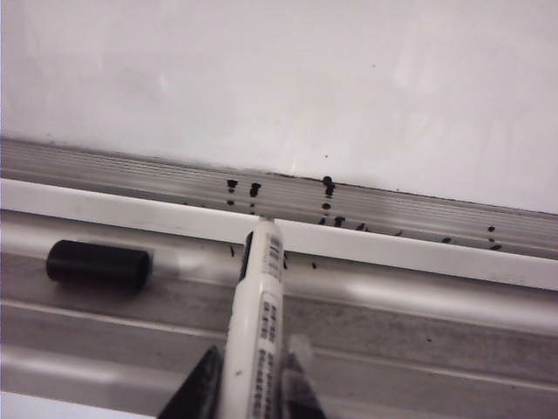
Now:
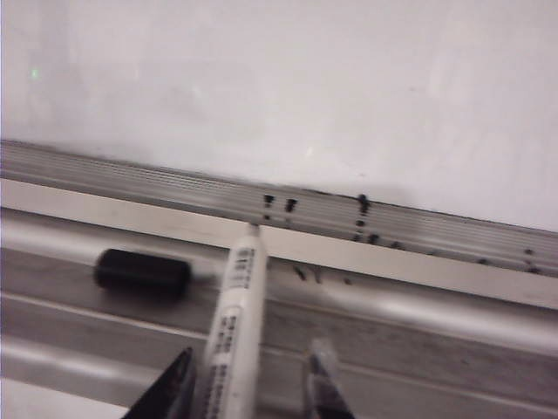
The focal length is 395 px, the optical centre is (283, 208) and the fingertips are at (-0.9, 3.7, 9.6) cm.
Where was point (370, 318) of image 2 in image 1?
[337, 300]
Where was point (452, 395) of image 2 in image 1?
[418, 373]
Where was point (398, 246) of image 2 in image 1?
[364, 228]
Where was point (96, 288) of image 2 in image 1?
[49, 282]
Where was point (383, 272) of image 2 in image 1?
[349, 255]
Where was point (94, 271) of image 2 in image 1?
[46, 264]
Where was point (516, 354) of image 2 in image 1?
[480, 330]
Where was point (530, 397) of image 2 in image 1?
[494, 371]
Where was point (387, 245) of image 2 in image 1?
[353, 227]
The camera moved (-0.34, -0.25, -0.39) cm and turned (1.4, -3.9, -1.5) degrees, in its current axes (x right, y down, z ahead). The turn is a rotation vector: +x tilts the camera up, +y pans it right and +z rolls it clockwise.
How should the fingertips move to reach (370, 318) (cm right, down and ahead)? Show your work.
Same point in image 1: (337, 300)
Lens distortion: small
Without the rotation = (337, 300) rotated by (-1.4, 3.9, 1.5) degrees = (362, 313)
Parallax in x = 362 - 370 = -8 px, too small to triangulate
Depth by eye ≈ 15.2 cm
Right of the camera = (x - centre x) × depth / focal length = (370 - 283) × 15.2 / 395 = 3.3 cm
Down from the camera = (y - centre y) × depth / focal length = (318 - 208) × 15.2 / 395 = 4.2 cm
Offset = (right, down, depth) - fingertips = (3.3, 4.2, 15.2) - (-0.9, 3.7, 9.6) = (4.2, 0.5, 5.6) cm
If I closed now, would that point be between the fingertips? no
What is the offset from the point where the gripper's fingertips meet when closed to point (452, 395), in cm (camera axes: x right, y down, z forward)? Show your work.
Same point in image 1: (418, 373)
Lens distortion: small
Without the rotation = (418, 373) rotated by (-1.4, 3.9, 1.5) degrees = (446, 393)
Parallax in x = 446 - 452 = -6 px, too small to triangulate
Depth by eye ≈ 12.7 cm
Right of the camera = (x - centre x) × depth / focal length = (452 - 283) × 12.7 / 395 = 5.4 cm
Down from the camera = (y - centre y) × depth / focal length = (395 - 208) × 12.7 / 395 = 6.0 cm
Offset = (right, down, depth) - fingertips = (5.4, 6.0, 12.7) - (-0.9, 3.7, 9.6) = (6.3, 2.3, 3.1) cm
If I closed now, would that point be between the fingertips? no
